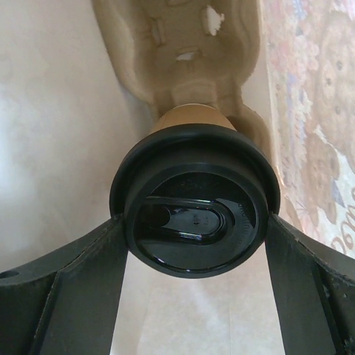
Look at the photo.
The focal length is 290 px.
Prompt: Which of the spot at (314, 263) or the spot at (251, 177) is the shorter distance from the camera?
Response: the spot at (314, 263)

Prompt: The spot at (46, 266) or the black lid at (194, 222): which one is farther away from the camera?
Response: the black lid at (194, 222)

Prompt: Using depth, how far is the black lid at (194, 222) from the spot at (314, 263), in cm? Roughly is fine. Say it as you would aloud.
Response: seven centimetres

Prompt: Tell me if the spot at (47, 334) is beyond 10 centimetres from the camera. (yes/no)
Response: no

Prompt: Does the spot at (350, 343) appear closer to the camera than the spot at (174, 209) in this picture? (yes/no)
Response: yes

